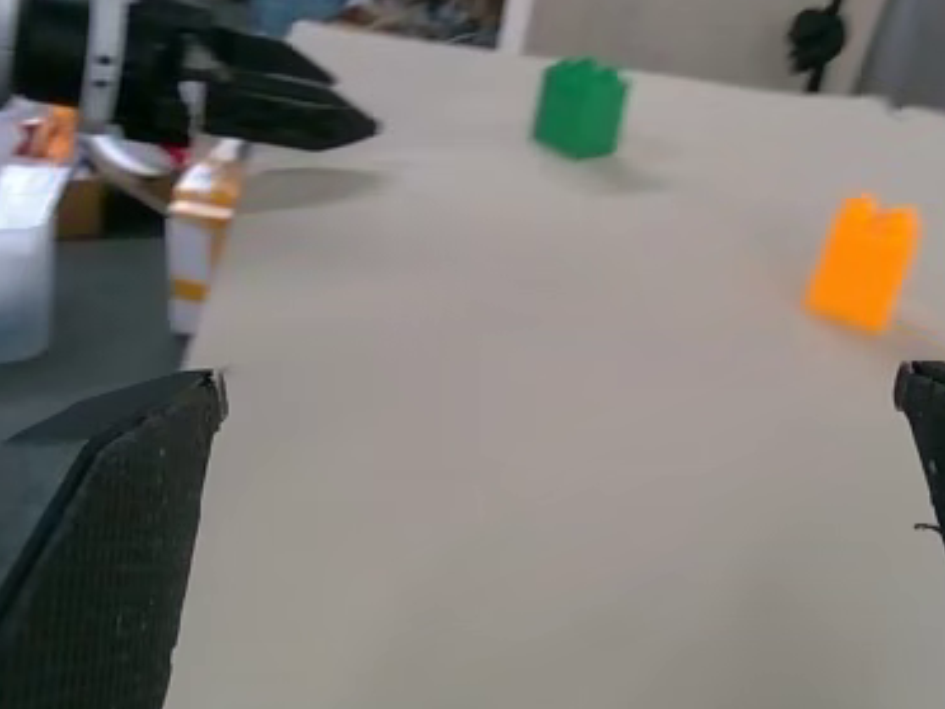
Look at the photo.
Jaw opening for the green cube at x=583, y=92 in cm?

4.3

Edge to edge, how wide is the orange-yellow cube at x=872, y=245 in cm?

3.0

How long is the orange-yellow cube at x=872, y=245 at its longest point in cm?

4.4

How far away does the green cube at x=583, y=92 sit from the point where this was shot in cm?

49.7

